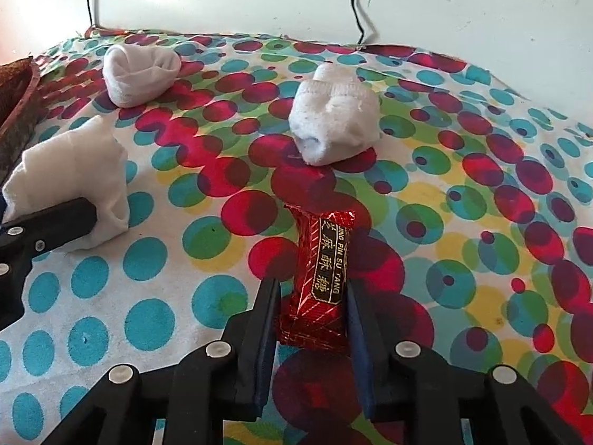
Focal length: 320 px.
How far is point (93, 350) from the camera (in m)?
0.11
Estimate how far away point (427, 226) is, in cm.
15.3
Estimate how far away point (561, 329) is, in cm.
11.2
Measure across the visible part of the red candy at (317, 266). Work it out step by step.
Real size ~ 5.2 cm
Edges: (311, 348), (321, 214)
Size in pixels = sqrt((321 - 311)**2 + (348 - 214)**2) = 134 px
